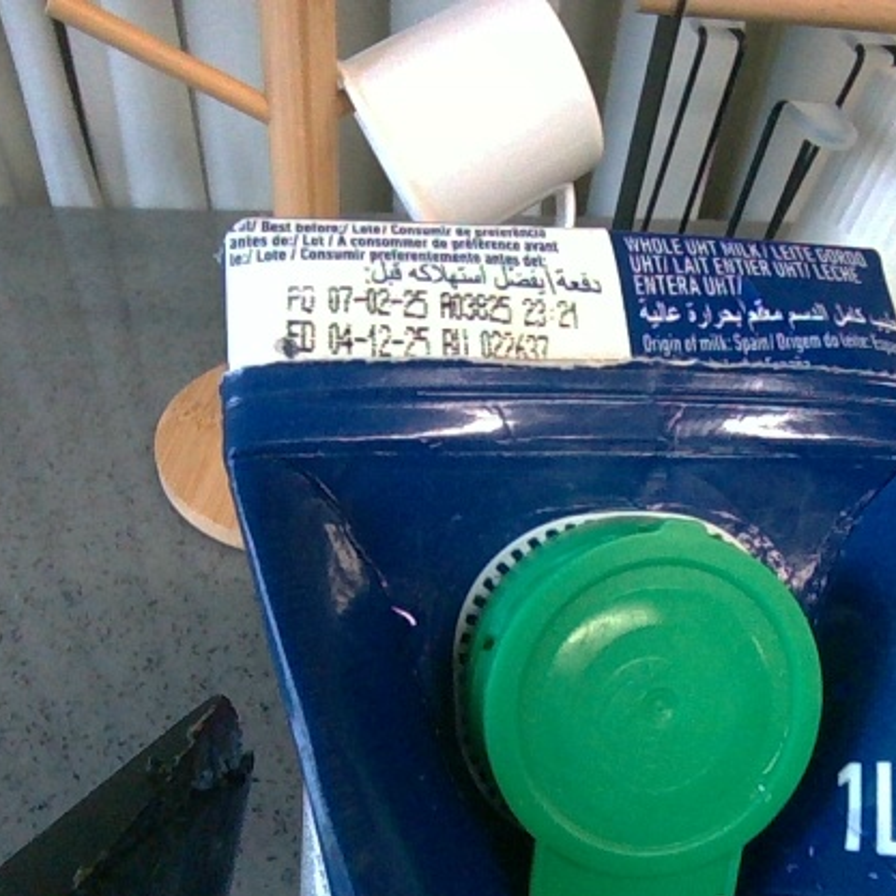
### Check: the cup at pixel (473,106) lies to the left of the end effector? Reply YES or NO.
YES

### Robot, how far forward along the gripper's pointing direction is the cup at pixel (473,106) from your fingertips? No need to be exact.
approximately 212 millimeters

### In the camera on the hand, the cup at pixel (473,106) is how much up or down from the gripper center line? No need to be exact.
51 millimeters up

